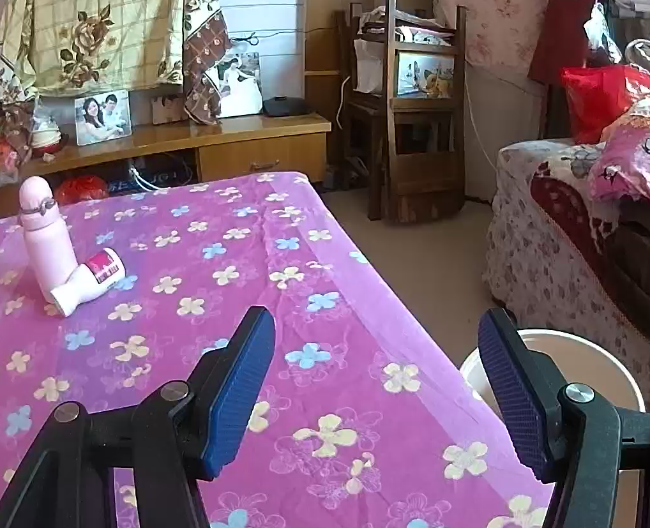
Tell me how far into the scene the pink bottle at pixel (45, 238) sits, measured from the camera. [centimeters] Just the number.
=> 41.1
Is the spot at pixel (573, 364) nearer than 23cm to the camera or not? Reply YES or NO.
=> NO
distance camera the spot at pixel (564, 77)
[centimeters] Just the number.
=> 91.1
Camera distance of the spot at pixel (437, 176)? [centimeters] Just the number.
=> 152.7
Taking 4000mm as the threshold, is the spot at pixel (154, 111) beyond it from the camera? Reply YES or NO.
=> NO
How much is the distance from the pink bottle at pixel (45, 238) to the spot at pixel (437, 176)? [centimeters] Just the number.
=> 142.2
